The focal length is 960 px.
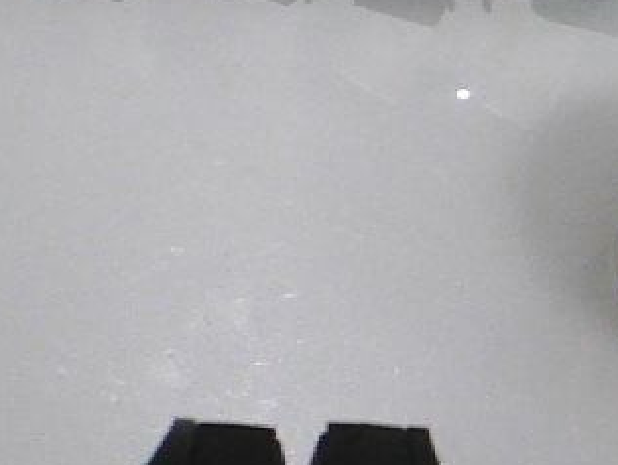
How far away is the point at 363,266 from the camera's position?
48.7cm

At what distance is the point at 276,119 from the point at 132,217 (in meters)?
0.114

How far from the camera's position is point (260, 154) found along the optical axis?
549 mm

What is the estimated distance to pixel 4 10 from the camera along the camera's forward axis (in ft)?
2.116

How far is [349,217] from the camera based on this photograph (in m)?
0.512

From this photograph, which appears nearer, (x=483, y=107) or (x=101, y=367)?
(x=101, y=367)

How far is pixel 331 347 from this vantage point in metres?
0.450

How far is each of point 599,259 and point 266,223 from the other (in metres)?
0.172

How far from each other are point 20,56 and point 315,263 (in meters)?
0.254

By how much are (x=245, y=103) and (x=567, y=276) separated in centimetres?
21.8

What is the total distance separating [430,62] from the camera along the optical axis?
61.6 cm

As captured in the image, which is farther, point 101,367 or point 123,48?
point 123,48

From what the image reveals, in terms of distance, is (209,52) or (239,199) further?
(209,52)

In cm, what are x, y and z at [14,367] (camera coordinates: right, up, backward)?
(-13.4, -6.1, -43.7)

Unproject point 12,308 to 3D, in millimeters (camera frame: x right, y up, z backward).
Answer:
(-143, -37, -463)

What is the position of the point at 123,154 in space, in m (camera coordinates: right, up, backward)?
(-0.105, 0.044, -0.546)

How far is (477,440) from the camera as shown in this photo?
41.6cm

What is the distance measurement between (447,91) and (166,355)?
0.257 m

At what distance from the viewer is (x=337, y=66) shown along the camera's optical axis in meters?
0.611

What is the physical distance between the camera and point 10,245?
0.492m

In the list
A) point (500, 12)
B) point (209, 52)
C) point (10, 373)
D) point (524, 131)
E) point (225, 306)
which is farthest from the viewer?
point (500, 12)

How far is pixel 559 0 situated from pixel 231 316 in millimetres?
353

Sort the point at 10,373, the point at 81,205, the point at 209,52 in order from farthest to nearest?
the point at 209,52
the point at 81,205
the point at 10,373
